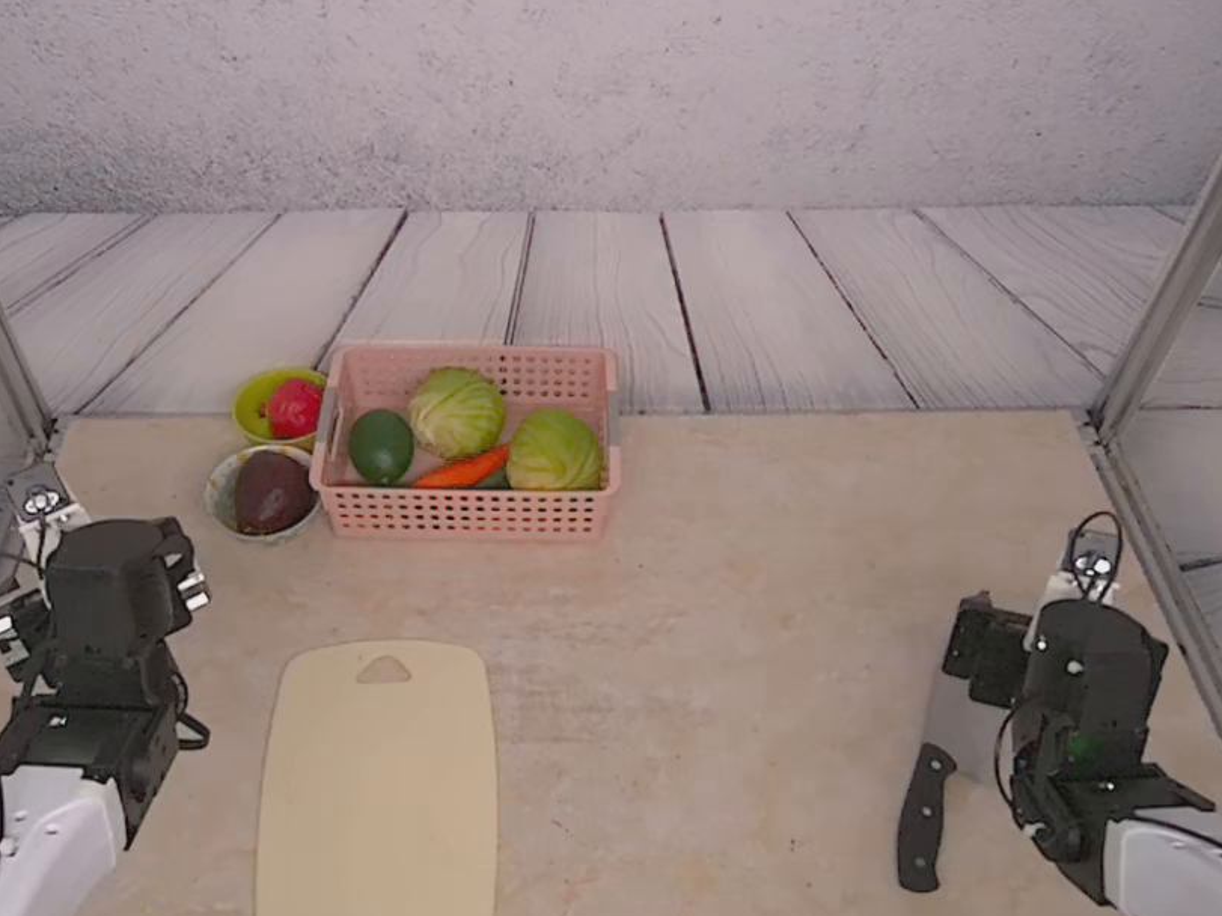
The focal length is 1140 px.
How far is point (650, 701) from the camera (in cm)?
101.6
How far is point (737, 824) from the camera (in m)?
0.935
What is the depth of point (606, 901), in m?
0.895
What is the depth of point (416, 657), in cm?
104.2
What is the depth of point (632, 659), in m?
1.037
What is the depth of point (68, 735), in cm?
59.9
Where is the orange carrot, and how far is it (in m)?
(467, 470), 1.174 m
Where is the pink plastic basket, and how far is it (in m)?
(451, 443), 1.148 m
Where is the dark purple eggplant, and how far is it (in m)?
(274, 496), 1.082 m
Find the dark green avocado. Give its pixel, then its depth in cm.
(377, 442), 116.8 cm
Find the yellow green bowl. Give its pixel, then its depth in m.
(253, 412), 1.201 m
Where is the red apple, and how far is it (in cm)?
(294, 406), 116.5 cm
